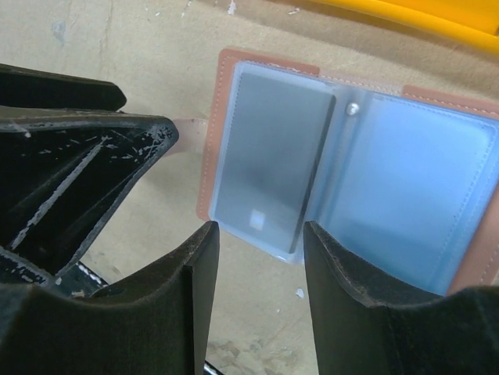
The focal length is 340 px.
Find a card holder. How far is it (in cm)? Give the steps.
Location: (358, 160)
Endpoints: (220, 150), (483, 211)
Span in pixels = sqrt((483 - 220)^2 + (211 - 150)^2) = 270 px
Physical span: about 13.4 cm
Depth = focal length * physical span / span in pixels = 340 * 13.4 / 270 = 16.9 cm
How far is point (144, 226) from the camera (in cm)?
25.1
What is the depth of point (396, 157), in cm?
14.2
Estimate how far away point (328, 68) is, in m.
0.165
